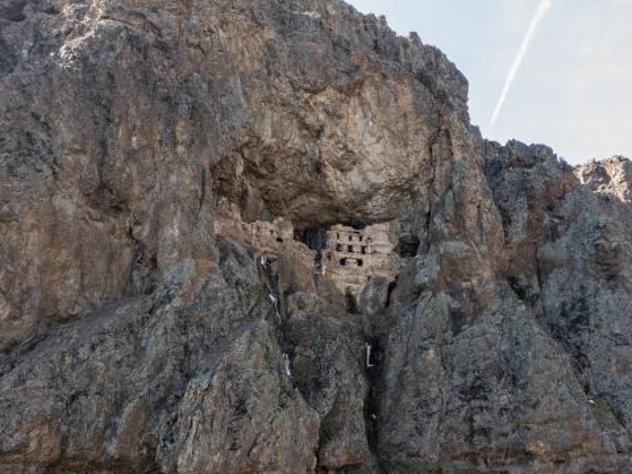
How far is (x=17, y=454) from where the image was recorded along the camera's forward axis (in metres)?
27.1

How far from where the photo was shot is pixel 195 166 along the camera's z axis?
39.2 m

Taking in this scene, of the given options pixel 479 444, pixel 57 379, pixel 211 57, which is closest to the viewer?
pixel 57 379

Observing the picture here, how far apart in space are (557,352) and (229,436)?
21.0 m

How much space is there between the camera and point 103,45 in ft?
131

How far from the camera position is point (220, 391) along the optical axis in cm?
2967

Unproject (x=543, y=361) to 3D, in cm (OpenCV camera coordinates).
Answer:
(1344, 736, 3678)

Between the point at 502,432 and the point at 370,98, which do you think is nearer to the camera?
the point at 502,432

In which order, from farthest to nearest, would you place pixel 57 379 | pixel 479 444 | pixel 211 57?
pixel 211 57, pixel 479 444, pixel 57 379

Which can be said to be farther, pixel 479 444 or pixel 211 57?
pixel 211 57

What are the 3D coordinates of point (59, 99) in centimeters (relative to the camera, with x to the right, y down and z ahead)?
(-1528, -821, 3709)

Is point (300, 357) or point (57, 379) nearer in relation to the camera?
point (57, 379)

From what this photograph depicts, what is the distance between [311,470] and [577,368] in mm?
20686

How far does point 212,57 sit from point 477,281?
24204 mm

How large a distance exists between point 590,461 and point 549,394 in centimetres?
405

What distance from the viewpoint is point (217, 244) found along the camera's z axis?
3991cm

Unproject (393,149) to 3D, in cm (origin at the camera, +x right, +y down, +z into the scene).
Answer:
(608, -692, 4909)

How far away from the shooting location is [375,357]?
133 ft

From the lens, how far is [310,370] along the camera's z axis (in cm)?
3631

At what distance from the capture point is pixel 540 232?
48.5 metres

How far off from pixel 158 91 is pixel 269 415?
866 inches

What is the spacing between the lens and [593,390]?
131 feet

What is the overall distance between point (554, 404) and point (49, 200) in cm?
3045
